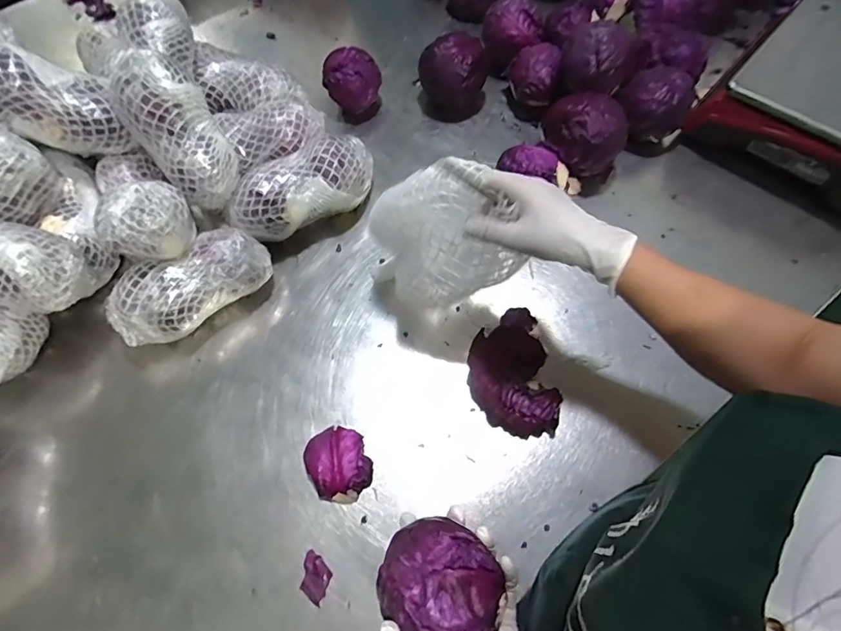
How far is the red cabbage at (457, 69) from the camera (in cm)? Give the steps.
Edges: (452, 31), (452, 107)
True span ≈ 11.4 cm
Span in pixels = 107 − 31 = 76 px
Focal length ≈ 480 px
Distance from the camera = focal length × true span ÷ span in pixels = 480 × 11.4 ÷ 76 = 72.0 cm
